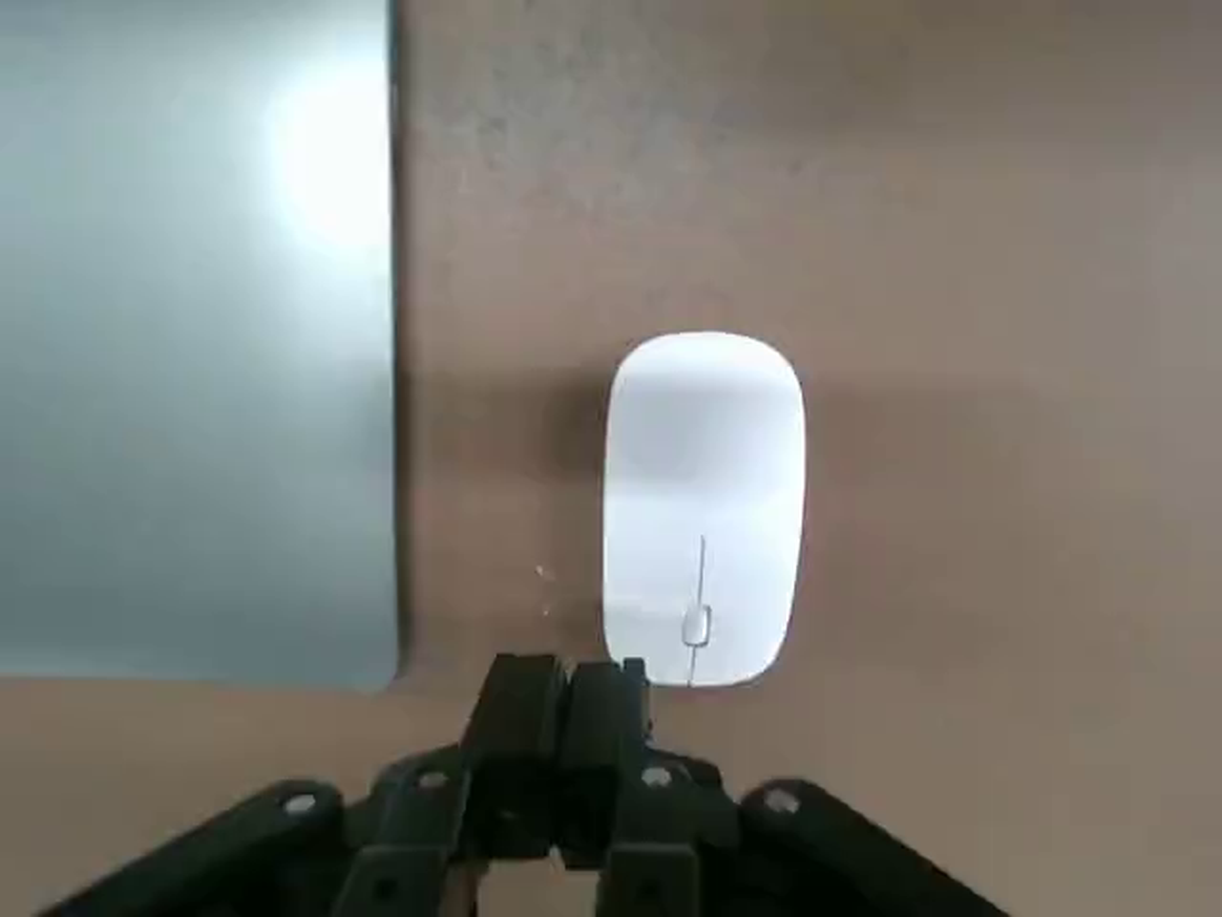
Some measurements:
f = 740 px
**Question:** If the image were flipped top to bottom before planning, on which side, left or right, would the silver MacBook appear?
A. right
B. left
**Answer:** B. left

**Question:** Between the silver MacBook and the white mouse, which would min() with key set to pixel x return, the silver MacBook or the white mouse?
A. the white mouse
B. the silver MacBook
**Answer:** B. the silver MacBook

